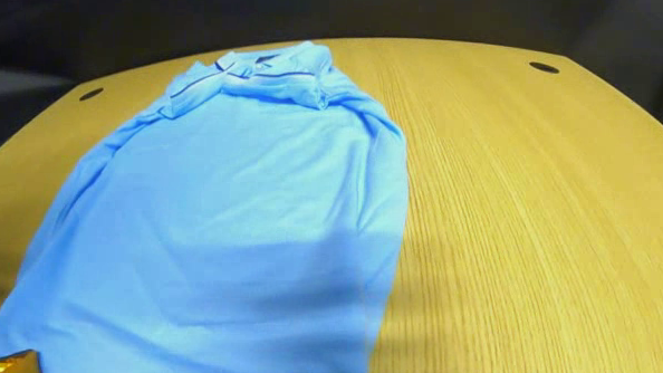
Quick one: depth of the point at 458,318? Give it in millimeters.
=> 166 mm
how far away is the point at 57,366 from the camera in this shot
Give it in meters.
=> 0.14 m
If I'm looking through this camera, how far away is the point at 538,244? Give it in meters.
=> 0.20 m
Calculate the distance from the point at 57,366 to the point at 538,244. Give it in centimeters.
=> 31 cm
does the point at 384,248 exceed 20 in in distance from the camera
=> no
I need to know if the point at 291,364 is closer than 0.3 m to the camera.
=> yes
